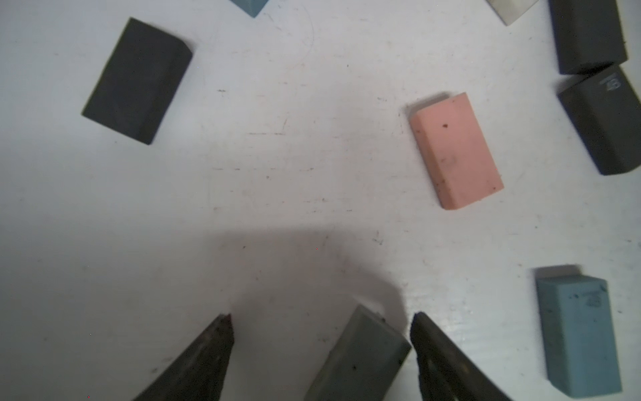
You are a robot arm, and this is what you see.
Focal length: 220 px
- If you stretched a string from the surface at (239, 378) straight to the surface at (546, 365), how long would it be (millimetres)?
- 139 mm
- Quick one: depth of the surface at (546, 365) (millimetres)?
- 103 mm
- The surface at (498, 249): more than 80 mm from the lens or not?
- yes
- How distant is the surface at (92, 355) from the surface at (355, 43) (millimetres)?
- 172 mm
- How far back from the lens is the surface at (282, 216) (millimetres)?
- 101 mm
